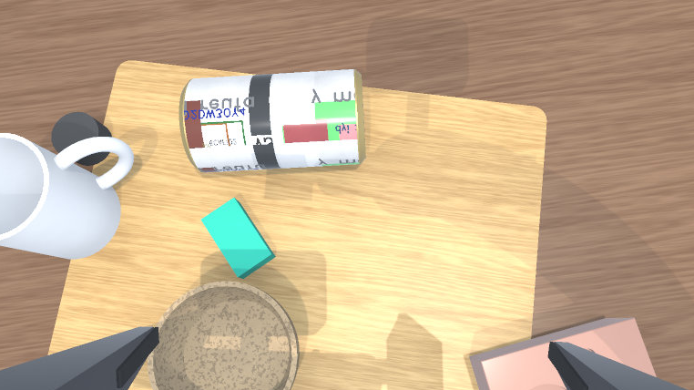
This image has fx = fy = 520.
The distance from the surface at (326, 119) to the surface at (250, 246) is 107 millimetres.
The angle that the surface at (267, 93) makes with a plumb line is 77 degrees.
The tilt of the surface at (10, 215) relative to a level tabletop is 90 degrees.
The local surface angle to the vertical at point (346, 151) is 24 degrees.
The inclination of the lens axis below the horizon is 76 degrees.
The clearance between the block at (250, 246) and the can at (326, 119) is 19 millimetres.
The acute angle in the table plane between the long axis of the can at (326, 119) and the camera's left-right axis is 2 degrees.
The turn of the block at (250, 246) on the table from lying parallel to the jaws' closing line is 53 degrees.
